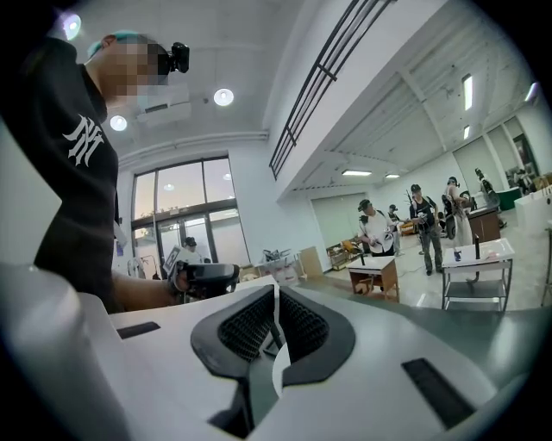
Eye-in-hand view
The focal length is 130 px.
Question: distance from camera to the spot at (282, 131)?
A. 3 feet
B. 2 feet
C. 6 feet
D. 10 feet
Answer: D. 10 feet

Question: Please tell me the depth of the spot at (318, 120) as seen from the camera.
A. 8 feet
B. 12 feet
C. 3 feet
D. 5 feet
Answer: D. 5 feet

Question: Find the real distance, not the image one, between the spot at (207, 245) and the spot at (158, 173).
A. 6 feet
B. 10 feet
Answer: B. 10 feet

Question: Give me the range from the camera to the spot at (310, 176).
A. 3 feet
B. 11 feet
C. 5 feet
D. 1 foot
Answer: B. 11 feet

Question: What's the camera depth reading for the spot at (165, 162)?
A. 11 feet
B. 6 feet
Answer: A. 11 feet

